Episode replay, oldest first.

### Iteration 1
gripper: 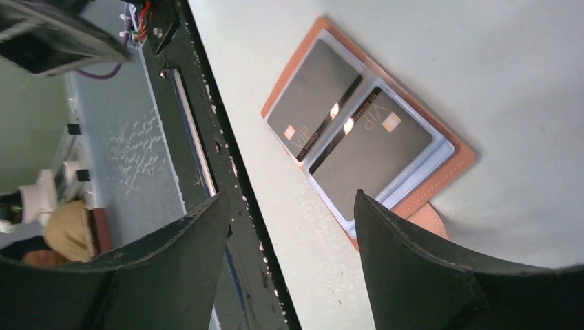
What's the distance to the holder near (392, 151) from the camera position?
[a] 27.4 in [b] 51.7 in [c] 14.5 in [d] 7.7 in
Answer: [d]
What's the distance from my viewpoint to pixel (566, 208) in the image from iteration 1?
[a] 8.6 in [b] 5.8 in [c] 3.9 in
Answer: [b]

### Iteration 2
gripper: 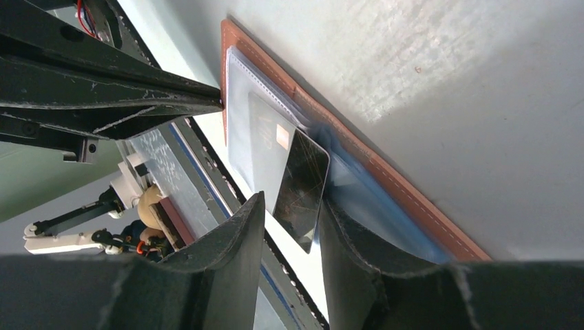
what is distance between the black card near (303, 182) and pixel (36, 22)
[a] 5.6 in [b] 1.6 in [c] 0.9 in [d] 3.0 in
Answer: [a]
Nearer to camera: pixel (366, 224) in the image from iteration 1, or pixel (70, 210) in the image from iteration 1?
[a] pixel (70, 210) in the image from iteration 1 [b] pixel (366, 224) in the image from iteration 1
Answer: [b]
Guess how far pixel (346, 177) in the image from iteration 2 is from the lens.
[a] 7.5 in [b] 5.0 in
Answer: [b]

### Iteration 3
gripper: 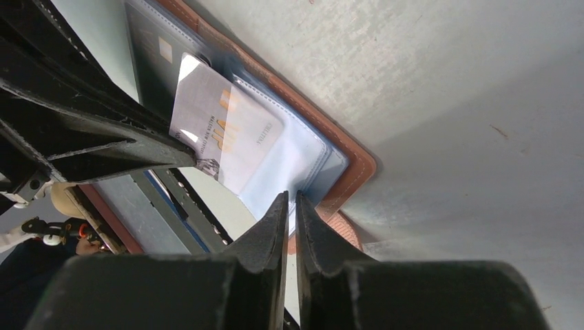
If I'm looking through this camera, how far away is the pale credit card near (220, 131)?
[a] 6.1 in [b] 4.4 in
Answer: [a]

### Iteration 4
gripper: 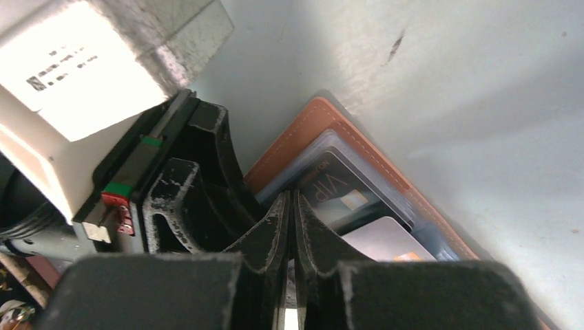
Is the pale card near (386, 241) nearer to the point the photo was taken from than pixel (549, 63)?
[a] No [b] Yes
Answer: [a]
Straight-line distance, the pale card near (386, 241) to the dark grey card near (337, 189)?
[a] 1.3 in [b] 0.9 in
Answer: [a]
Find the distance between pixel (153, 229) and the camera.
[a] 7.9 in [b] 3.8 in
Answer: [b]

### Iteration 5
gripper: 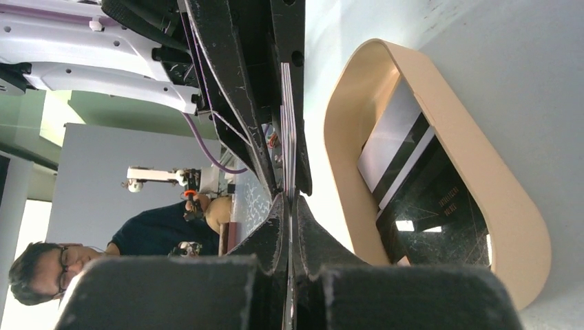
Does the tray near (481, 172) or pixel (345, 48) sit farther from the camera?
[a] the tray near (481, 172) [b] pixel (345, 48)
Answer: [b]
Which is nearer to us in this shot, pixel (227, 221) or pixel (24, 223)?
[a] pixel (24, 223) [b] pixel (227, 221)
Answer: [b]
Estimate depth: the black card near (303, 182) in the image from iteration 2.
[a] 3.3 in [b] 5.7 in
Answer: [b]
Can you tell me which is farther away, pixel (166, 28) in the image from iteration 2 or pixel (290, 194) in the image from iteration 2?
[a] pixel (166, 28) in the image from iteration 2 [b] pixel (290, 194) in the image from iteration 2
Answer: [a]

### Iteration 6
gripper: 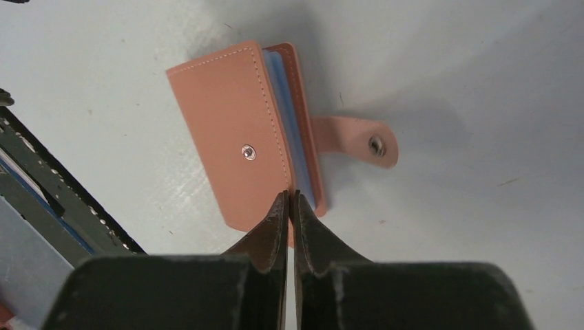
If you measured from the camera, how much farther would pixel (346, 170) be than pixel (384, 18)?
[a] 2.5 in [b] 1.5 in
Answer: [b]
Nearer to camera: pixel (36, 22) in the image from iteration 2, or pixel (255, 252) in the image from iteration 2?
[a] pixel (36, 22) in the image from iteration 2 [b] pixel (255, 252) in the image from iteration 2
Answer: [b]
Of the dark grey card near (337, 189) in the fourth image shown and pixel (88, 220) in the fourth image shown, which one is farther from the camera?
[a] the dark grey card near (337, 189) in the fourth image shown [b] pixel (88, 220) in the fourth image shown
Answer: [a]
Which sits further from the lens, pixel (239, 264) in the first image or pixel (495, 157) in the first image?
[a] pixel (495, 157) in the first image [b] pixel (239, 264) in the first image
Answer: [b]
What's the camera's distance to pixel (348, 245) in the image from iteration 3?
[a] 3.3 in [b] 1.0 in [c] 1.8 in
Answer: [a]
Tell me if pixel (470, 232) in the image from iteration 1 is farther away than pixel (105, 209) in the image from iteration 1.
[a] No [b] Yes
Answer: [a]
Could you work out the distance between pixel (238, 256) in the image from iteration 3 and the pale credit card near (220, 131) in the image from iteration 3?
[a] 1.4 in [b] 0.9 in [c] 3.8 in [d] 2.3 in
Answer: [c]
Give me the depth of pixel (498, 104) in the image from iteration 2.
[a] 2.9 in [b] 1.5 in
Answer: [a]
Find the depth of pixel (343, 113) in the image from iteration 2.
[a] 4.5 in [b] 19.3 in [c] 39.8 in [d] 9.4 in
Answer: [a]
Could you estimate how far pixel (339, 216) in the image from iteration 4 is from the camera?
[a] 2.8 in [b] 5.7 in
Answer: [b]
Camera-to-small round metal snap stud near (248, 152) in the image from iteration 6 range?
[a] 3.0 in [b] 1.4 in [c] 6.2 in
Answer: [c]
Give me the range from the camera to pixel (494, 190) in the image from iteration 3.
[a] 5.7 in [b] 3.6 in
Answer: [b]
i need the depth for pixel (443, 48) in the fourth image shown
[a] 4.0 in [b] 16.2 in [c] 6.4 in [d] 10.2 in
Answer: [a]
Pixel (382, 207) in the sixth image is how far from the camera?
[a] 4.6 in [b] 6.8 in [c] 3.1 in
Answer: [b]
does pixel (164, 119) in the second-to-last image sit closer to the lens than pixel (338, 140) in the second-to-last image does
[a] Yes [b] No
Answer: [b]
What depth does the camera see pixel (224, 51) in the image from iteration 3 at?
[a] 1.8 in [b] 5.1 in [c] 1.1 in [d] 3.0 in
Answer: [b]
